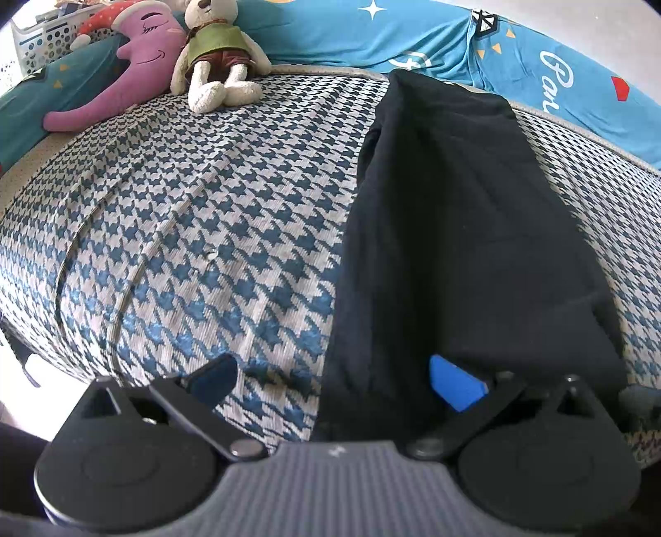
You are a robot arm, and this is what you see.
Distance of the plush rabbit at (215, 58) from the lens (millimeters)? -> 357 millimeters or so.
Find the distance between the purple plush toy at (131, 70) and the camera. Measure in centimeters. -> About 35 centimeters.
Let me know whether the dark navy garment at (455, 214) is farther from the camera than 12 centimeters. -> Yes
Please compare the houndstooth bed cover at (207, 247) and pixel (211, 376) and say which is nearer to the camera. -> Pixel (211, 376), I think.
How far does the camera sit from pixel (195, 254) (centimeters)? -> Roughly 19 centimeters.
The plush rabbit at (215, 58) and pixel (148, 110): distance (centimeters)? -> Roughly 13 centimeters in a straight line.
